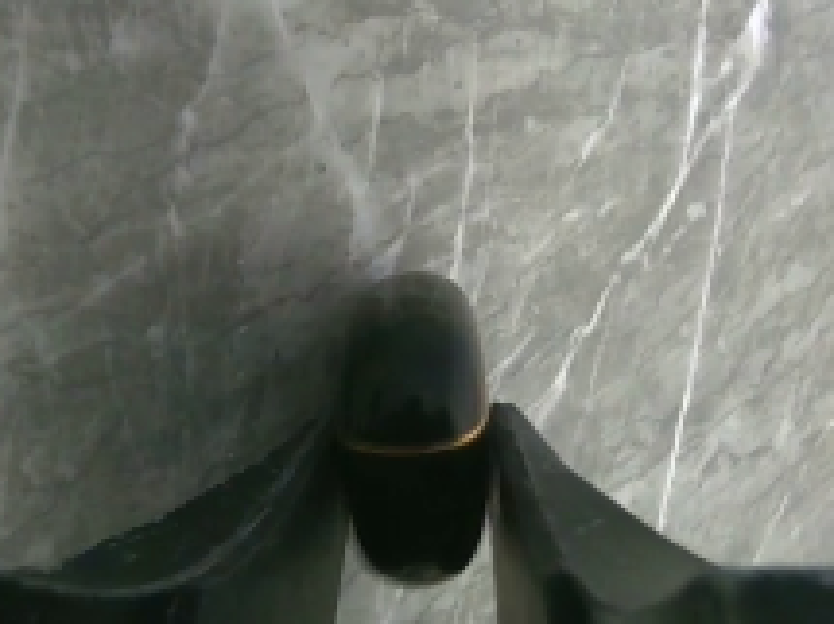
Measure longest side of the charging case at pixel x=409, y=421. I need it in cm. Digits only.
5.2

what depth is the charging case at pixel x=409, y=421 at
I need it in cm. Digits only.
11.1

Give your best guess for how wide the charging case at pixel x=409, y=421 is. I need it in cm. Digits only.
2.2

